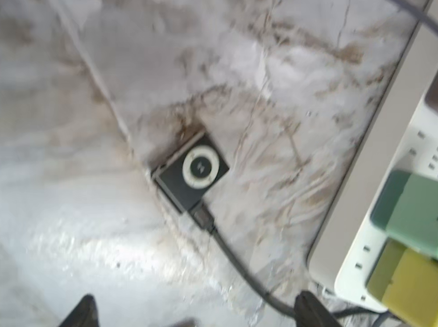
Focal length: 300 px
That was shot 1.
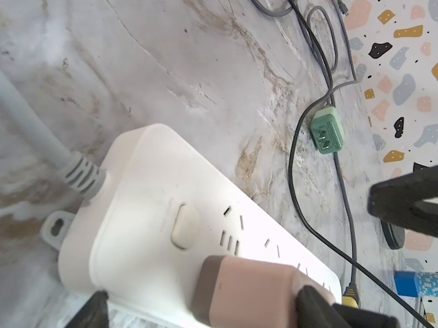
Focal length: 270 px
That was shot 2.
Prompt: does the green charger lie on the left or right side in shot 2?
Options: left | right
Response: right

